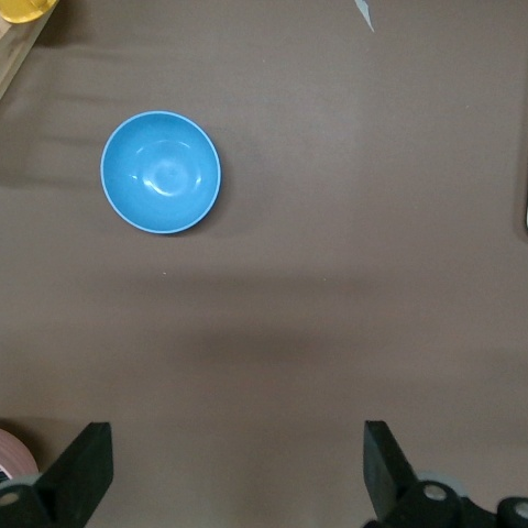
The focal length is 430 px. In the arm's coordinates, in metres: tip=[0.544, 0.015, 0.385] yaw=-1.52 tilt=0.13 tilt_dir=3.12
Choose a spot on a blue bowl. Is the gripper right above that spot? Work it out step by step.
Blue bowl: at (161, 169)
Spot straight below the gripper: (261, 252)
Gap right in the picture ≈ -0.119 m
Gap up in the picture ≈ 0.104 m
Picture right, in the arm's axes = (cos(yaw), sin(yaw)) = (cos(-1.52), sin(-1.52)) = (0.051, -0.999)
Picture up, in the arm's axes = (-sin(yaw), cos(yaw)) = (0.999, 0.051)
Move = gap right * picture right + gap up * picture up = -0.119 * (0.051, -0.999) + 0.104 * (0.999, 0.051) = (0.098, 0.124) m
Target = tip + move = (0.544, 0.015) + (0.098, 0.124) = (0.642, 0.139) m
Distance to move = sqrt(0.098^2 + 0.124^2) = 0.158 m
Lined up (within 0.02 m)? 0.158 >= 0.02, so no
